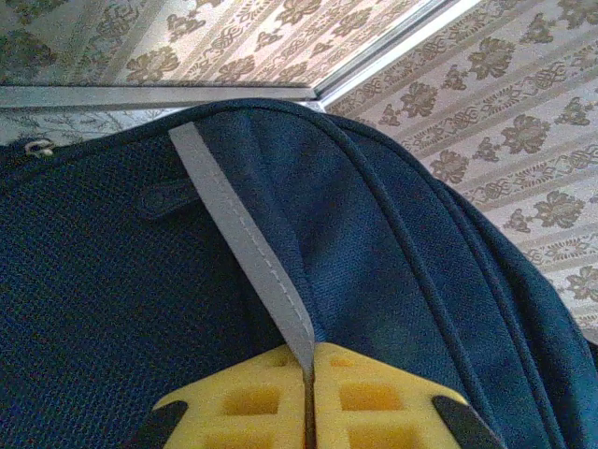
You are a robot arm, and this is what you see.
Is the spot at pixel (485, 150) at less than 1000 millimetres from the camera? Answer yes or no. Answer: Yes
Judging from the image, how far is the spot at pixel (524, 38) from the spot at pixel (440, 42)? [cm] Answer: 13.1
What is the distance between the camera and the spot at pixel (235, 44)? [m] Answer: 0.467
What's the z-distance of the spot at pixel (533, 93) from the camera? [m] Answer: 0.589
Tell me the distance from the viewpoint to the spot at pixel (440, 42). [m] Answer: 0.644
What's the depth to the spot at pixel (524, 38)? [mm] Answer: 575
